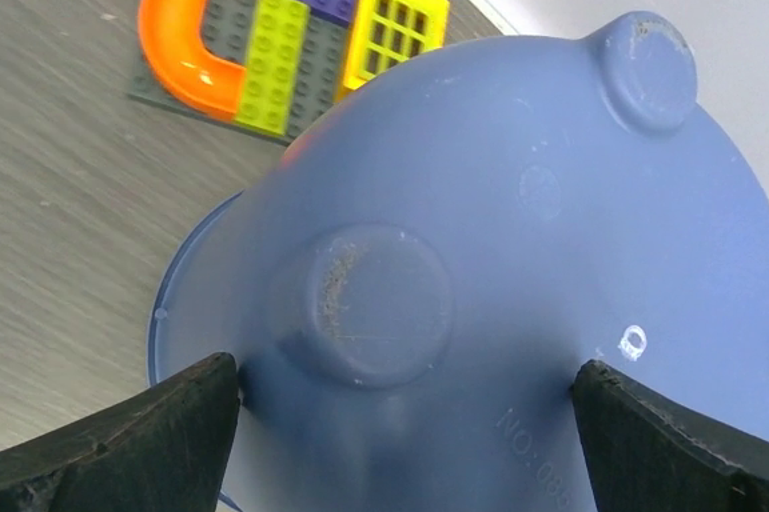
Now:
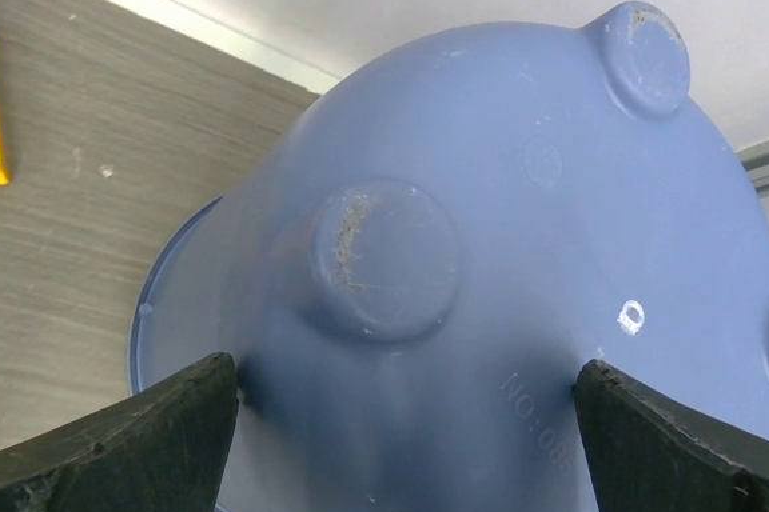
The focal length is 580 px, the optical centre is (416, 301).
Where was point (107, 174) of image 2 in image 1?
hidden
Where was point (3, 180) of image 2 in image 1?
hidden
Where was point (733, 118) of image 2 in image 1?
out of view
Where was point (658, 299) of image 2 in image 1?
moved
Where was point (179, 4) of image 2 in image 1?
hidden
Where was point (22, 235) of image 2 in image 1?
hidden
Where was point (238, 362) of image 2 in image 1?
on the gripper
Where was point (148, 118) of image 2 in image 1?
hidden
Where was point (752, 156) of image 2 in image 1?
out of view
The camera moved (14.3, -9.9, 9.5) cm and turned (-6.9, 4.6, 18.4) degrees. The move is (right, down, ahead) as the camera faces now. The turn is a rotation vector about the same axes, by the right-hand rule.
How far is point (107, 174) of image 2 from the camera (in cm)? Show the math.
Match in image 1: hidden, so can't triangulate
Depth by eye ≈ 34.8 cm
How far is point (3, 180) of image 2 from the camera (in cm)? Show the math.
Match in image 1: hidden, so can't triangulate
Depth by eye ≈ 31.7 cm
